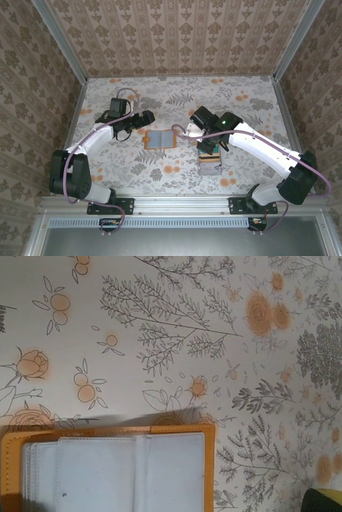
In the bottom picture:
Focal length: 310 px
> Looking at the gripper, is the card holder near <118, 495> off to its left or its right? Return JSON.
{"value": "left"}
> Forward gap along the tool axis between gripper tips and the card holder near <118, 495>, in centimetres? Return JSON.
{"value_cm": 8.3}
